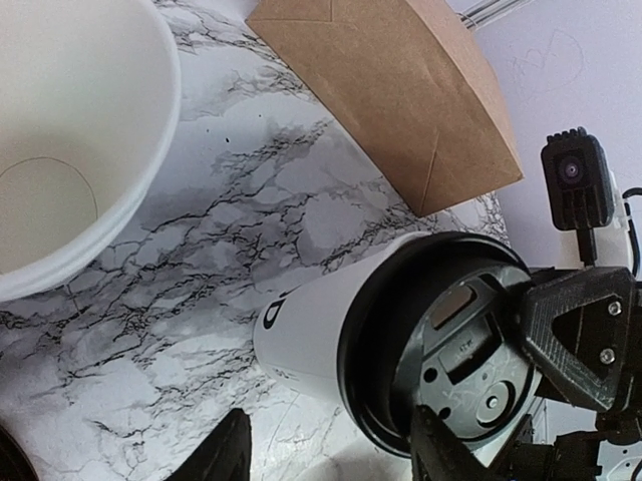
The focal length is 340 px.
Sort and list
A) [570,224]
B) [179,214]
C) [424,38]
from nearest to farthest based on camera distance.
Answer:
[570,224]
[179,214]
[424,38]

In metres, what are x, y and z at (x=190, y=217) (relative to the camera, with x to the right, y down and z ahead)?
(-0.081, -0.017, 0.190)

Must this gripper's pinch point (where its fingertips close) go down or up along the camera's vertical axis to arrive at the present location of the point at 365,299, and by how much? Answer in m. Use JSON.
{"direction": "up", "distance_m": 0.038}

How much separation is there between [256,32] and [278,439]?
0.32m

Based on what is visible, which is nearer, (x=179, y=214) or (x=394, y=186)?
(x=179, y=214)

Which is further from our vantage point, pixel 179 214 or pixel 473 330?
pixel 179 214

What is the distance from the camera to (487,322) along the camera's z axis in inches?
4.00

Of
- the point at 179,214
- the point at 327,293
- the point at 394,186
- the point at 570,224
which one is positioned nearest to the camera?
the point at 327,293

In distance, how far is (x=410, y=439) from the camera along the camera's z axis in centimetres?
9.1

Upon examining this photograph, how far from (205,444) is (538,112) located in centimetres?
66.5

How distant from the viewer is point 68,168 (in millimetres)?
129

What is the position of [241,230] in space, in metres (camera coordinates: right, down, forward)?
(-0.055, -0.010, 0.211)

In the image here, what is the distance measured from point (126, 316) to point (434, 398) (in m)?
0.15

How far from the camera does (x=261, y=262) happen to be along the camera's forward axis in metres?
0.21

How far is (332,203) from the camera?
0.876ft

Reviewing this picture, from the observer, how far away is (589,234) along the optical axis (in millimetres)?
142

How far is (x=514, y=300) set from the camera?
0.10 metres

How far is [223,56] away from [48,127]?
16.6 cm

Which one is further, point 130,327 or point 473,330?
point 130,327

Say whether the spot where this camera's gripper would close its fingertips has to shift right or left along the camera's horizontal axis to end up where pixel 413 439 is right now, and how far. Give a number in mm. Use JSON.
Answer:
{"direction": "right", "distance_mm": 25}

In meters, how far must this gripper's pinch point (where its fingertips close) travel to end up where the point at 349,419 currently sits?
0.15

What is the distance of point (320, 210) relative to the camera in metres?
0.26

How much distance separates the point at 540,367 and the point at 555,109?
1.895 ft

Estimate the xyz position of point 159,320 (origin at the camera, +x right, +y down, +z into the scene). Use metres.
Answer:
(-0.090, 0.039, 0.165)

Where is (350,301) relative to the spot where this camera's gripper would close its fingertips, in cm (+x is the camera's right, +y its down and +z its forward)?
(0.7, -3.6, 1.7)

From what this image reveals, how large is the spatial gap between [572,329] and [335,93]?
25.2 cm

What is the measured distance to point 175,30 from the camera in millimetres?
204
